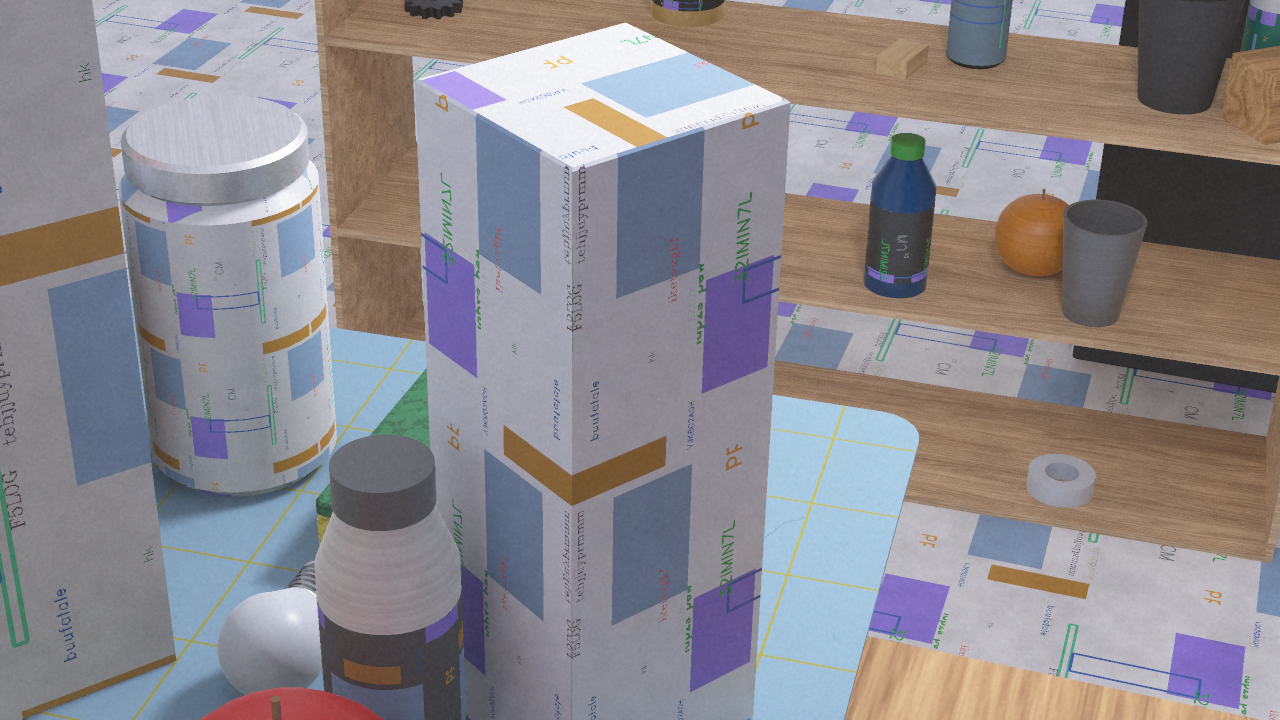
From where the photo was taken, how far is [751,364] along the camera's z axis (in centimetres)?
57.1

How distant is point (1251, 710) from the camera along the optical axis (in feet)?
5.358

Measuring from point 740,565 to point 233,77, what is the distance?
224.5 centimetres

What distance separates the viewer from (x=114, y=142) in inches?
100.00

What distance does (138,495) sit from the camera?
626mm

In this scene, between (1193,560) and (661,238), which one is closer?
(661,238)

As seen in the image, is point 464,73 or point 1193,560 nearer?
point 464,73

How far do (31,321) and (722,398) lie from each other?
0.200m

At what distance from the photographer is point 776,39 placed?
1.823m

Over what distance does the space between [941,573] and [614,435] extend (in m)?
1.281

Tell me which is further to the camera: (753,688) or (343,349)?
(343,349)

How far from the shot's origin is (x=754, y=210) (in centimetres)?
54.5

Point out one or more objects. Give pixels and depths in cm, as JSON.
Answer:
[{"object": "bottle", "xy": [390, 585], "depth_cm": 56.7}, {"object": "box", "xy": [603, 371], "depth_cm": 53.3}]

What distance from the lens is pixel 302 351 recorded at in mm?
725

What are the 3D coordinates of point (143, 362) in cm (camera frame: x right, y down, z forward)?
(-18.1, 0.1, 73.1)

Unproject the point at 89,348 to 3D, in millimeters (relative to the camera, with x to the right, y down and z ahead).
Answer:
(-163, -3, 593)

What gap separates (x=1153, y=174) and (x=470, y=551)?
1.511 meters

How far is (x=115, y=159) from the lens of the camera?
2.497 metres
